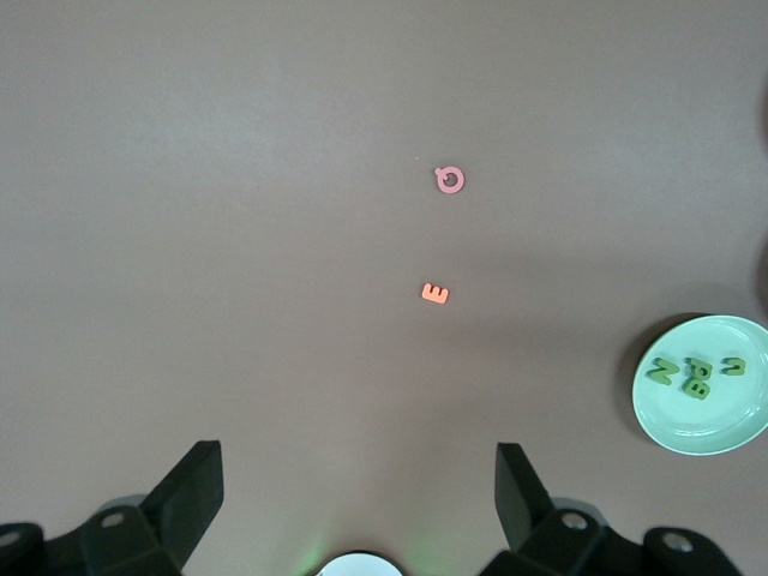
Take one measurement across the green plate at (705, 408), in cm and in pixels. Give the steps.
Real span ≈ 19.0 cm
Edges: (700, 318), (700, 454)
Apparent span = 454 − 318 = 136 px
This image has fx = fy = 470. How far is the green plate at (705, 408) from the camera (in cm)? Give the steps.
Distance from the camera = focal length × real span ÷ apparent span = 470 × 19.0 ÷ 136 = 65.7 cm
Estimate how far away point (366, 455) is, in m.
0.678
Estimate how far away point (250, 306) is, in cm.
63.5
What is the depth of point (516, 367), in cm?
63.9
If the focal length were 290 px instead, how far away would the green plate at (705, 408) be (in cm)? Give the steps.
Distance from the camera = focal length × real span ÷ apparent span = 290 × 19.0 ÷ 136 = 40.5 cm
